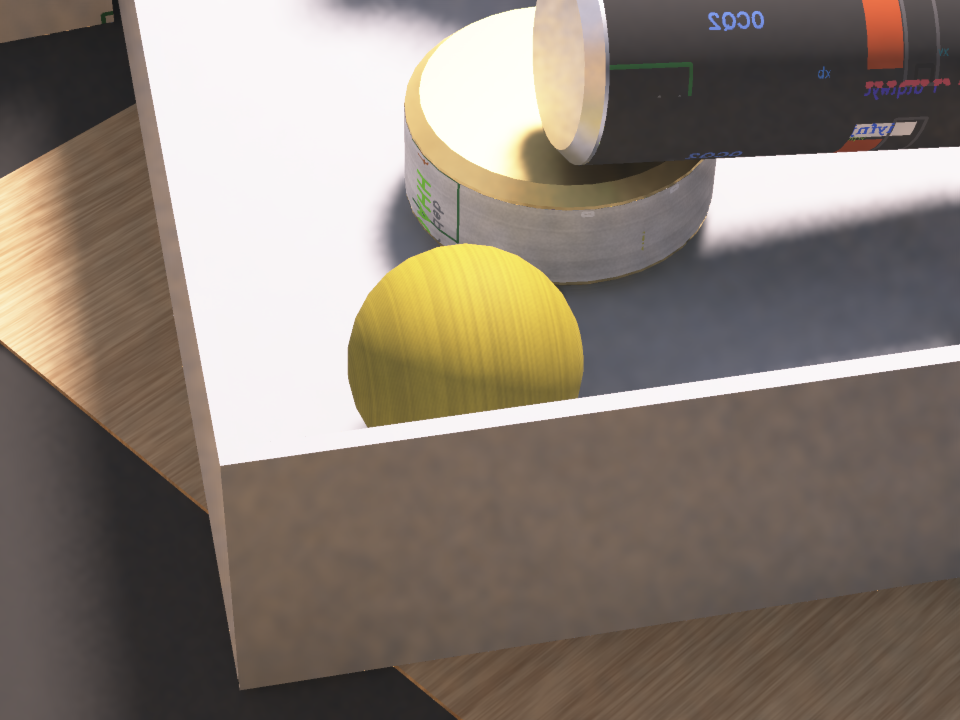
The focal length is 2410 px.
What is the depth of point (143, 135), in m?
0.676
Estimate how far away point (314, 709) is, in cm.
54.6
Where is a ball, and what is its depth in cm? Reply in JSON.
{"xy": [462, 338], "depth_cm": 55.3}
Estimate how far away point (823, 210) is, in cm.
66.5
